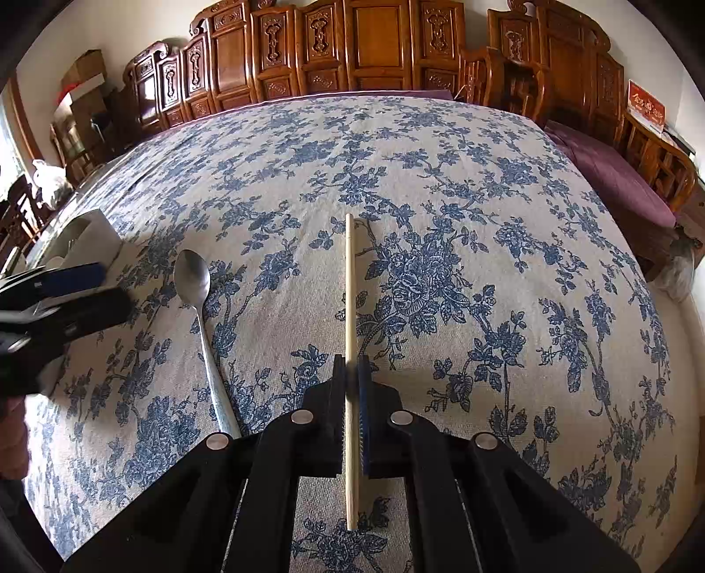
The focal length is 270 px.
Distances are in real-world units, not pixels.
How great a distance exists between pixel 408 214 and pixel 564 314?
132 mm

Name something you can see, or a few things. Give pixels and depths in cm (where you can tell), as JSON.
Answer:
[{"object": "tray", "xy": [94, 232]}, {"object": "spoon", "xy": [192, 277], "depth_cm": 16.7}]

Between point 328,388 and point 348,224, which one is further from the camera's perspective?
point 348,224

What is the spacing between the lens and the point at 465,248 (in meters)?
0.169

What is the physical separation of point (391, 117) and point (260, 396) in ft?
1.270

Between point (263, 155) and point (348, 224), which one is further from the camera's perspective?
point (263, 155)

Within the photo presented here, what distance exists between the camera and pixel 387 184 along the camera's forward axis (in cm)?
21.8

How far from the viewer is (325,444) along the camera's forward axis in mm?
71

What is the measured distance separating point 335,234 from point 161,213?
0.219 m

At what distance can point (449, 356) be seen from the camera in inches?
5.04

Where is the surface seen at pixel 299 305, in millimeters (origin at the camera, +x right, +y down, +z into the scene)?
(-30, 5, 154)

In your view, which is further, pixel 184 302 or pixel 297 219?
pixel 297 219

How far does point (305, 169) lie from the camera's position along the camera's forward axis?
0.249 m

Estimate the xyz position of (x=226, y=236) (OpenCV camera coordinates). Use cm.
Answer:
(-10.0, -4.9, 19.9)

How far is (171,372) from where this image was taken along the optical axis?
134 mm

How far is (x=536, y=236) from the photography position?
0.171 metres

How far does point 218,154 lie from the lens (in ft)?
1.046

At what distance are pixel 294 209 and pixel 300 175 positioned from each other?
0.192ft
